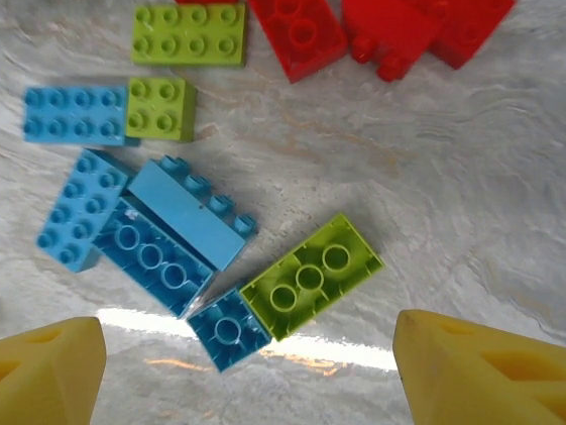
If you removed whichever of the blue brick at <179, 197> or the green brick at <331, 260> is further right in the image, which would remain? The blue brick
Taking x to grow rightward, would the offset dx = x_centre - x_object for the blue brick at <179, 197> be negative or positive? Positive
